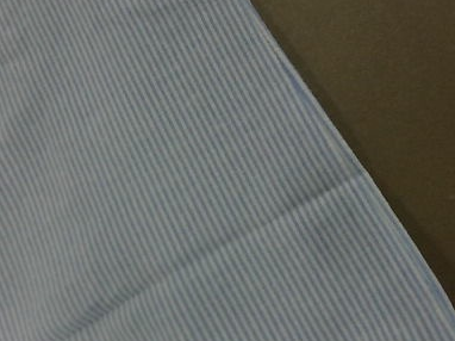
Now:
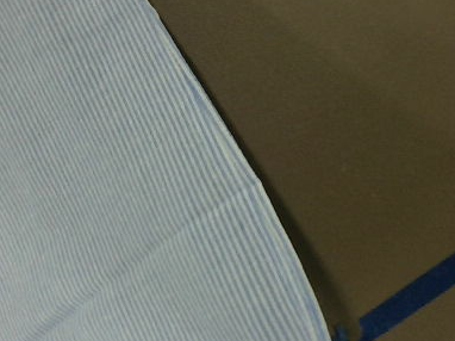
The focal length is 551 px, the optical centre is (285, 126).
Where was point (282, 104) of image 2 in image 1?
[381, 113]
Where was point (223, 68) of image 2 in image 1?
[312, 67]
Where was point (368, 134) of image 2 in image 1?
out of view
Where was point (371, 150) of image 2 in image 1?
out of view
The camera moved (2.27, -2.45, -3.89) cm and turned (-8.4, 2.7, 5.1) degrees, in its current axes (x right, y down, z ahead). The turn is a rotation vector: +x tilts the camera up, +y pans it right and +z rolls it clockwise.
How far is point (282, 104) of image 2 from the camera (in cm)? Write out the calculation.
In image 1: (381, 113)
Lens distortion: small
With the camera's turn undone = (381, 113) rotated by (8.4, -2.7, -5.1) degrees = (351, 24)
Disparity in y = 24 − 104 = -80 px
Pixels from centre = 24 − 126 = -102 px
Depth = (focal length × move down − pixels from centre × move ahead) ÷ disparity = (551 × (-2.45) − (-102) × (-3.89)) ÷ (-80) = (-1349.95 − 396.78) ÷ (-80) = -1746.73 ÷ (-80) = 21.8 cm
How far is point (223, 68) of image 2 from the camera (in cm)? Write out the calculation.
In image 1: (312, 67)
Lens distortion: small
With the camera's turn undone = (312, 67) rotated by (8.4, -2.7, -5.1) degrees = (277, -18)
Disparity in y = -18 − 68 = -86 px
Pixels from centre = -18 − 126 = -144 px
Depth = (focal length × move down − pixels from centre × move ahead) ÷ disparity = (551 × (-2.45) − (-144) × (-3.89)) ÷ (-86) = (-1349.95 − 560.16) ÷ (-86) = -1910.11 ÷ (-86) = 22.2 cm
